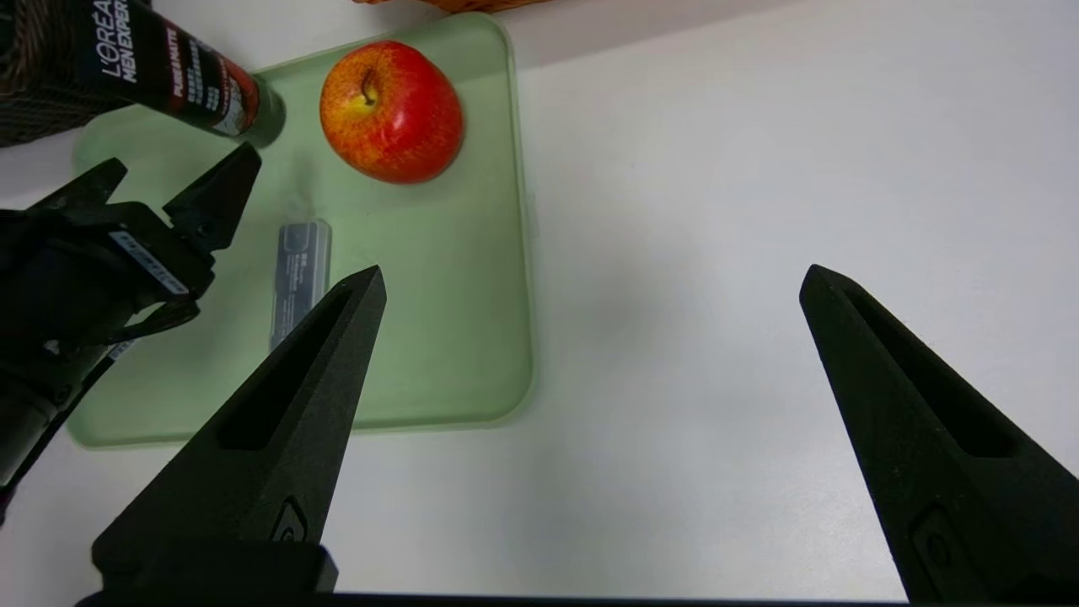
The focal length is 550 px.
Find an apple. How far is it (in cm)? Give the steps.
Pixel: (391, 116)
Opposite edges: (346, 161), (437, 69)
Apparent size = √((437 − 346)² + (161 − 69)²) = 129 px
Real size ≈ 7.4 cm
Distance from the camera = focal length × real size ÷ apparent size = 550 × 7.4 ÷ 129 = 31.6 cm
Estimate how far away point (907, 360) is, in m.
0.090
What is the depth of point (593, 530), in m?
0.309
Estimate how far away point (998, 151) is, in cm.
27.8
